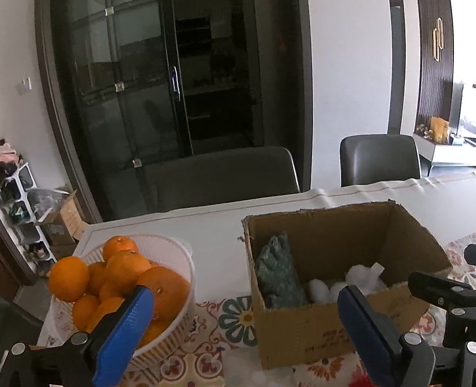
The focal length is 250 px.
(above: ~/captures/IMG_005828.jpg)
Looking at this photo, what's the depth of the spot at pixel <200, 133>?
About 1.61 metres.
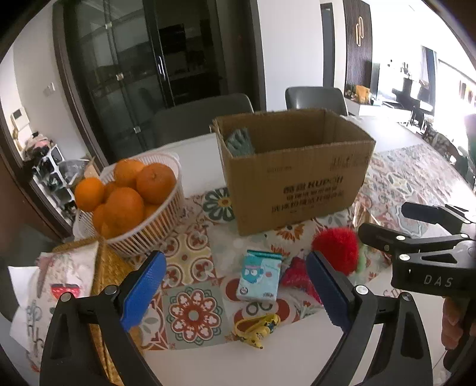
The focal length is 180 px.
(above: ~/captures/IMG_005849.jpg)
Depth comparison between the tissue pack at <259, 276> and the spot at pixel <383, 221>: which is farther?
The spot at pixel <383, 221>.
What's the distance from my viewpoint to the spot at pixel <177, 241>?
About 0.31 metres.
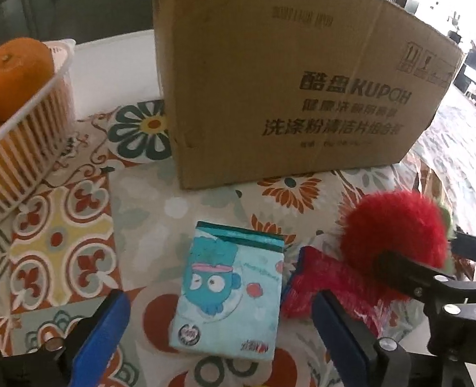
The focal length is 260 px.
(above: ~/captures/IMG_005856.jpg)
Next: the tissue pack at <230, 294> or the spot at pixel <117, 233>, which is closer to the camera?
The tissue pack at <230, 294>.
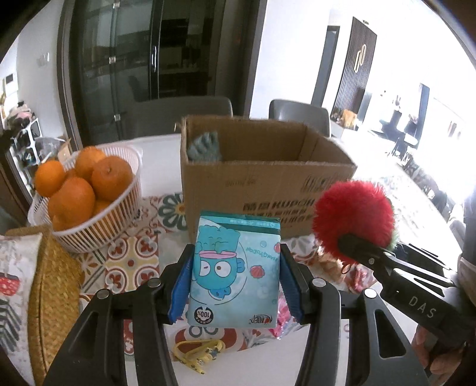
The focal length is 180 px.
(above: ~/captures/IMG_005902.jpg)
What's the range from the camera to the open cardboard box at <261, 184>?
About 0.20 metres.
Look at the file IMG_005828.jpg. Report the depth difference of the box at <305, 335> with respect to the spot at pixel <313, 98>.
About -1.12 metres.
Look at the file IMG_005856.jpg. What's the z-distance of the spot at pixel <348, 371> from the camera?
About 0.06 metres.
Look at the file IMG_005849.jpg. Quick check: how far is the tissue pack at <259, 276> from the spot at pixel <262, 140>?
About 0.24 metres.
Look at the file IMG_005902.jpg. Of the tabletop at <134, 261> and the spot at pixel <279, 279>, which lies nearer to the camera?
The spot at pixel <279, 279>.
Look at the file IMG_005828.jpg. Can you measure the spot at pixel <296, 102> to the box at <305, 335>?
About 1.46 metres.
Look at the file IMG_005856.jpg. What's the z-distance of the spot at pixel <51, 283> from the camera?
About 0.13 metres.
